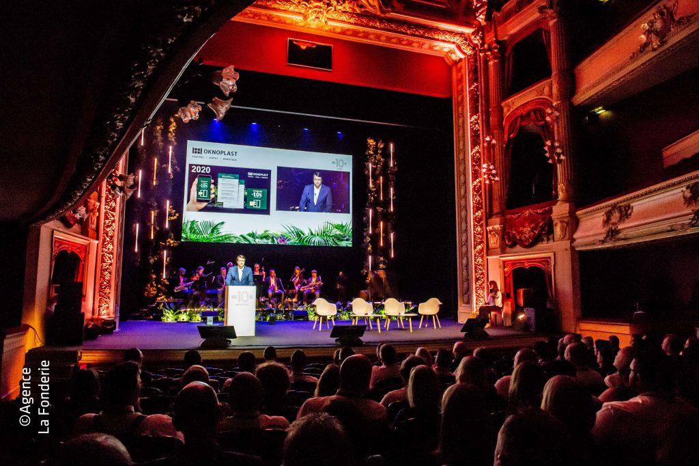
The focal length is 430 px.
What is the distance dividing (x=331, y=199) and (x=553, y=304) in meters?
6.76

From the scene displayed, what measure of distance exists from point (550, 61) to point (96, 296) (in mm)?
11418

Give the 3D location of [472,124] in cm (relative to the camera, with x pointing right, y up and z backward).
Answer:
(344, 302, -1188)

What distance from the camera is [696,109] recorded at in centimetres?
873

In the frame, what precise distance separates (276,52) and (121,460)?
1110 centimetres

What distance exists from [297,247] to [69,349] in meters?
7.55

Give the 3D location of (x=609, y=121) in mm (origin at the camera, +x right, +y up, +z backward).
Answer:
(6354, 2723, -10391)

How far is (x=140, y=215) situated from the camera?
454 inches

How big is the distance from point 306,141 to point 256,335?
7091mm

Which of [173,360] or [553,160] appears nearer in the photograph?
[173,360]

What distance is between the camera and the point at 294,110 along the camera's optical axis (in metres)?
11.1

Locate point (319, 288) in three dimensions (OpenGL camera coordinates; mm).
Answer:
(-901, -1630, -12633)

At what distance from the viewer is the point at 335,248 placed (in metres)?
13.3

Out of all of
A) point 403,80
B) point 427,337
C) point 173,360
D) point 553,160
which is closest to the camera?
point 173,360

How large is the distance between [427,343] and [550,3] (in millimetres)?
8353

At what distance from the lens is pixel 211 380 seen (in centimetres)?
340

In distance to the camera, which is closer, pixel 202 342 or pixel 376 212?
pixel 202 342

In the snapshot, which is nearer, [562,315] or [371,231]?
[562,315]

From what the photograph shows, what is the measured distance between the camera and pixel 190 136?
12148 millimetres

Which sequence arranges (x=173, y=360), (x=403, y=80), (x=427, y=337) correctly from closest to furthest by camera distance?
(x=173, y=360)
(x=427, y=337)
(x=403, y=80)

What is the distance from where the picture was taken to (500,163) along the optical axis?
11188 mm

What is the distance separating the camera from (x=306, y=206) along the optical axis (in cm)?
1274

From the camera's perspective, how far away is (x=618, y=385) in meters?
2.95
